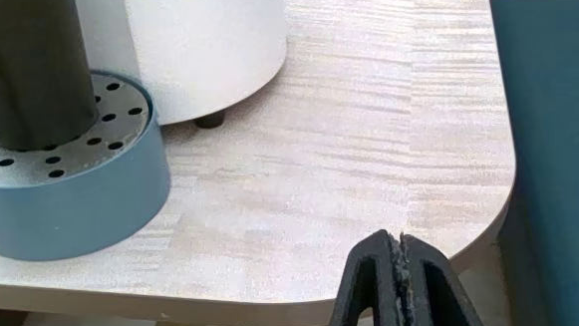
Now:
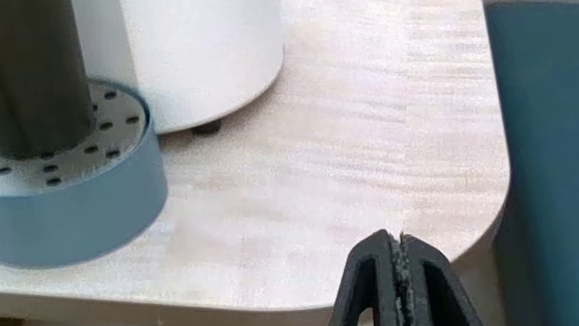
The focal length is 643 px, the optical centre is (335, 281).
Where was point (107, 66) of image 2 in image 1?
[109, 58]
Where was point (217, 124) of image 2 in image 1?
[221, 115]
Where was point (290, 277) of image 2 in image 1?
[294, 270]
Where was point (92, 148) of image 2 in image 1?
[94, 139]
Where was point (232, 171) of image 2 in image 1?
[236, 164]
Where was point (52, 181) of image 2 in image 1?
[54, 173]
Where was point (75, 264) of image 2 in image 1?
[77, 257]
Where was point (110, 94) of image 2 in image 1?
[112, 85]
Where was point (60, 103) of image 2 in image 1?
[62, 94]
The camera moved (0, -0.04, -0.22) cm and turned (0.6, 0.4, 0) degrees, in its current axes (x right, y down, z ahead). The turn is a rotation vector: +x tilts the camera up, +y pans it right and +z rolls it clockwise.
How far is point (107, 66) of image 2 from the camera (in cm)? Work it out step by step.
In image 1: (109, 58)
Lens distortion: small
Without the rotation = (109, 58) rotated by (-0.6, -0.4, 0) degrees = (105, 65)
Parallax in x = 105 - 107 = -2 px, too small to triangulate
Depth ≈ 38.8 cm
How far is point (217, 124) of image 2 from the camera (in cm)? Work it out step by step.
In image 1: (221, 115)
Lens distortion: small
Without the rotation = (221, 115) rotated by (-0.6, -0.4, 0) degrees = (217, 122)
Parallax in y = 122 - 124 = -2 px, too small to triangulate
Depth ≈ 44.3 cm
